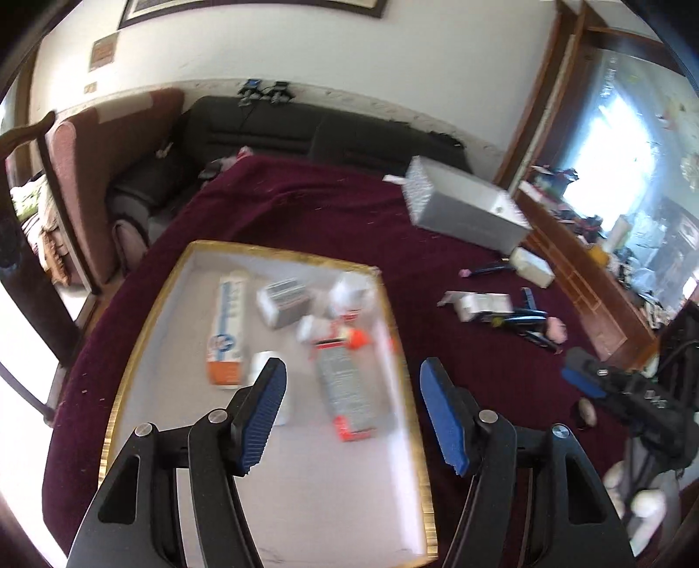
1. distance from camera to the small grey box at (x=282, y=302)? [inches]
approx. 9.9 inches
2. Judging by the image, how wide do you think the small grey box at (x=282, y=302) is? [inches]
approx. 2.1 inches
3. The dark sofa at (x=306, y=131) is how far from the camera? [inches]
approx. 49.2 inches
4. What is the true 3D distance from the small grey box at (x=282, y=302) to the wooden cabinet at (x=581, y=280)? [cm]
approx. 123.8 centimetres
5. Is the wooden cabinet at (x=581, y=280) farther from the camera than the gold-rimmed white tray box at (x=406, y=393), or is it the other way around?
the wooden cabinet
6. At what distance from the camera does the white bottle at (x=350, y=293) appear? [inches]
approx. 10.3 inches
